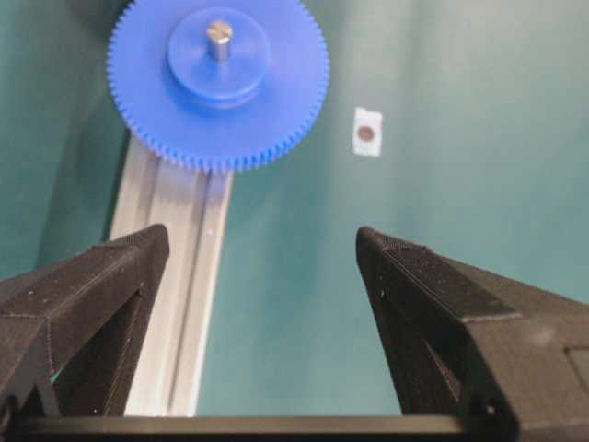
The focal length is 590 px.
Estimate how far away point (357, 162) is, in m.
0.367
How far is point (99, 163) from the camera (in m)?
0.351
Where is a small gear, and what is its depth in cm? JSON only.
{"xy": [219, 82], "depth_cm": 31.0}
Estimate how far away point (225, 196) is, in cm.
34.7
